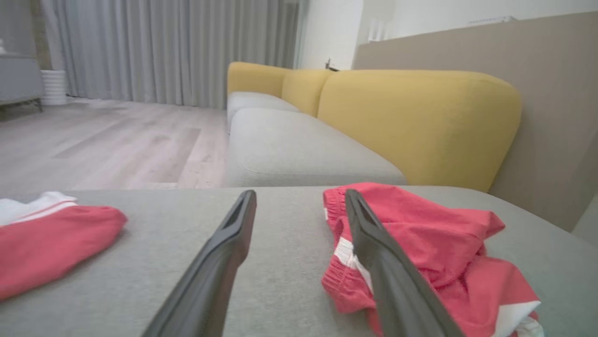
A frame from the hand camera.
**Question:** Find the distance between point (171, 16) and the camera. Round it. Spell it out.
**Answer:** Two hundred eighty-three centimetres.

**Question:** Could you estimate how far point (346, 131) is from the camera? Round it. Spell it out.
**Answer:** One hundred twenty-six centimetres.

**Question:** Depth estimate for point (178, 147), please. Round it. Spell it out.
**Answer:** One hundred sixty-six centimetres.

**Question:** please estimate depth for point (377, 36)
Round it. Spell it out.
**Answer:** One hundred seventy-two centimetres.

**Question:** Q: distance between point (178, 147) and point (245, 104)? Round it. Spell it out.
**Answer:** Fifty-nine centimetres.

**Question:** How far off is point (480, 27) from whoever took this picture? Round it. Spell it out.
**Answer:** Eighty-nine centimetres.

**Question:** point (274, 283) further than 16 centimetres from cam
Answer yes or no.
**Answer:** Yes.

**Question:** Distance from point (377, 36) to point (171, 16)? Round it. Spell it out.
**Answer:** Two hundred sixty-eight centimetres.

